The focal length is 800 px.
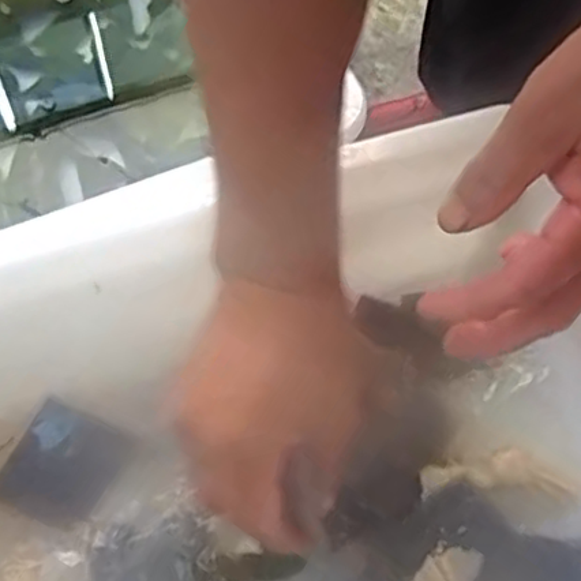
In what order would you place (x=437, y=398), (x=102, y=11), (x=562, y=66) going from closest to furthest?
(x=562, y=66)
(x=437, y=398)
(x=102, y=11)

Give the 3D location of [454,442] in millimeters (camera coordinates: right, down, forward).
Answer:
(84, 78, 402)

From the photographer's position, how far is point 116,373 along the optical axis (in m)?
0.438

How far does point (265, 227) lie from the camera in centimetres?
30.2

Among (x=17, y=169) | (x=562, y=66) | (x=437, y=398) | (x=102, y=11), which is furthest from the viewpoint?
(x=102, y=11)

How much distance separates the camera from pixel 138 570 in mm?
367

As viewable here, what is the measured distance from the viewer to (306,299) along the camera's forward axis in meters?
0.310

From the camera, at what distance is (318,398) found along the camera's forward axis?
1.016ft

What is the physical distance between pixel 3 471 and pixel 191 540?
11.3 cm

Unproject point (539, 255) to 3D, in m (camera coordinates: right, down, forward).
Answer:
(0.087, -0.012, 0.283)

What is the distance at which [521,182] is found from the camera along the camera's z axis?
0.286 meters

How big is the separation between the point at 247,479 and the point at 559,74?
17.7 cm

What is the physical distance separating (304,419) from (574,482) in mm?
161

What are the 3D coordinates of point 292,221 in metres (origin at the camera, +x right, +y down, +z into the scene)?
(0.001, -0.025, 0.301)

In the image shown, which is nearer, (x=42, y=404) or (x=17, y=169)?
(x=42, y=404)

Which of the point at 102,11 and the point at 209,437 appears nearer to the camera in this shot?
the point at 209,437

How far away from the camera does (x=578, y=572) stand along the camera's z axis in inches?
14.03

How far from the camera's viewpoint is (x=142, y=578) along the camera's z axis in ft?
1.195

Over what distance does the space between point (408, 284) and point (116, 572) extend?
8.63 inches

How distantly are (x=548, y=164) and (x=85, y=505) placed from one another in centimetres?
27.0

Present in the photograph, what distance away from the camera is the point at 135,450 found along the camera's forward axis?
41.1cm

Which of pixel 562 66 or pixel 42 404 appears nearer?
pixel 562 66

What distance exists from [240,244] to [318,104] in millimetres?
58
